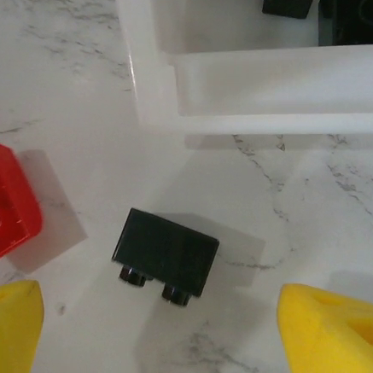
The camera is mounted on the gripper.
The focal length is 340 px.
Q: nearest to the jaws — the marble at pixel (x=14, y=65) or the bin at pixel (x=288, y=78)?
A: the bin
